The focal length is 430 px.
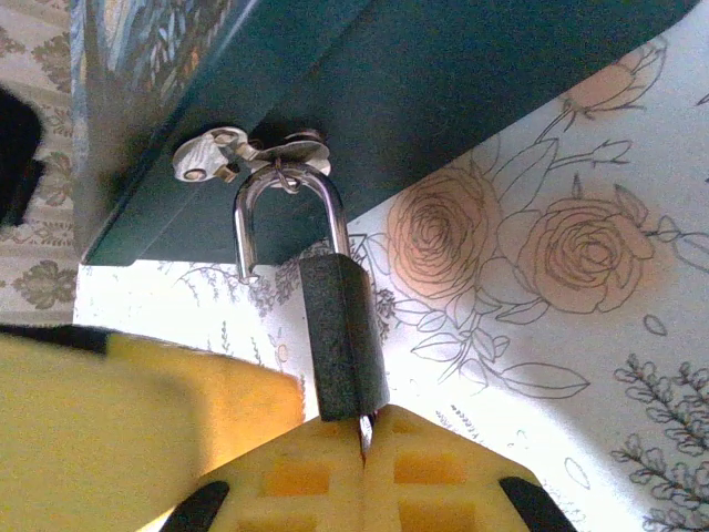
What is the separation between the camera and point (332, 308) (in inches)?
3.10

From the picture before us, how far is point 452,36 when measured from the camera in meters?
0.078

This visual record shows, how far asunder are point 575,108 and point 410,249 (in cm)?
5.8

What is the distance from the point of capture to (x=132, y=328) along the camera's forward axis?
345 millimetres

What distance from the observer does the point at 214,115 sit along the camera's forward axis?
78 millimetres

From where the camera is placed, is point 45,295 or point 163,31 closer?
point 163,31

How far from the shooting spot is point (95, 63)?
133 millimetres

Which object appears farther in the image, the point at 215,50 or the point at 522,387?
the point at 522,387

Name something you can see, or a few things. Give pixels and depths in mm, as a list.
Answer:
- key [362, 430]: 79 mm
- padlock [343, 333]: 78 mm

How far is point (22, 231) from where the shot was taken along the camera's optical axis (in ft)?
1.760

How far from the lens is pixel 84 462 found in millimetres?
62

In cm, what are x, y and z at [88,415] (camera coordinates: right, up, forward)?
(-3.9, -2.2, 6.2)

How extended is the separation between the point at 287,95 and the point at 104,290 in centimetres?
40.9

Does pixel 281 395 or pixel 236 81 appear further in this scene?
pixel 281 395

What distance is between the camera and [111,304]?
0.397m

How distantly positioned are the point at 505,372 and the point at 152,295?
10.80 inches

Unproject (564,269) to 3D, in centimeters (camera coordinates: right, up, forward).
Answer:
(4.8, -0.1, 9.9)

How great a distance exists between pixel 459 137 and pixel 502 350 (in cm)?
5.6
